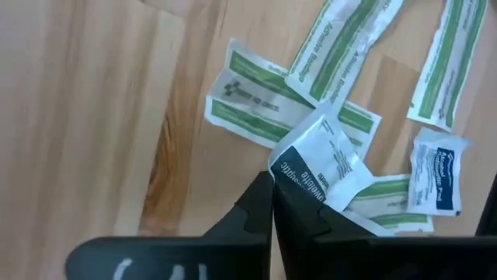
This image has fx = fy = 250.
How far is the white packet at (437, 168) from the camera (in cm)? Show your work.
Real size ≈ 5.0 cm
Edge pixels: (431, 214), (442, 133)
Size in the image = √((442 − 431)² + (214 − 133)²) = 82 px
Distance = focal length × real size ÷ size in the image = 250 × 5.0 ÷ 82 = 15.2 cm
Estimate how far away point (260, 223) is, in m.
0.063
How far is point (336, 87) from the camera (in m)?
0.114
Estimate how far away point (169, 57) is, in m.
0.088
